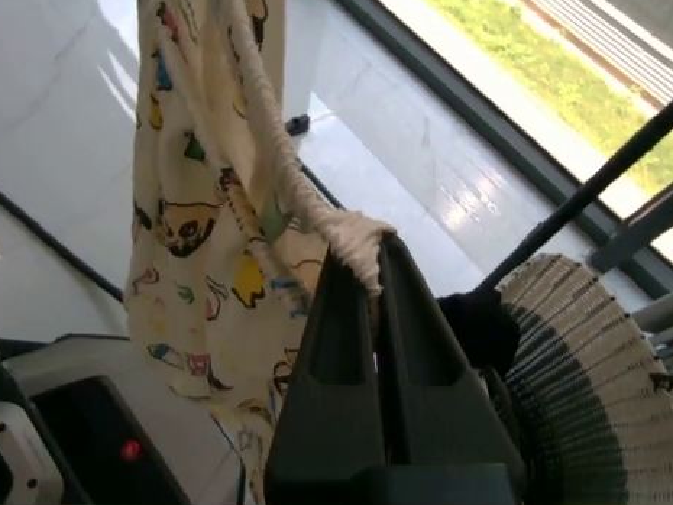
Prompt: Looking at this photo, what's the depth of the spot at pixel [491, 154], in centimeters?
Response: about 145.4 centimeters

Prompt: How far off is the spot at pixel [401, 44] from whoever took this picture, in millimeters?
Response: about 1551 millimeters

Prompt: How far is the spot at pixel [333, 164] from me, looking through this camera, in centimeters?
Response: about 131.9 centimeters

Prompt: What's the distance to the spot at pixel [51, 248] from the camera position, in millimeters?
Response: about 1002 millimeters

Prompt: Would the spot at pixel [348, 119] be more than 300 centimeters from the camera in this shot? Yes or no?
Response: no

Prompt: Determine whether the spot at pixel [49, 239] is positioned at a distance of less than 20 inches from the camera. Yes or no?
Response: no

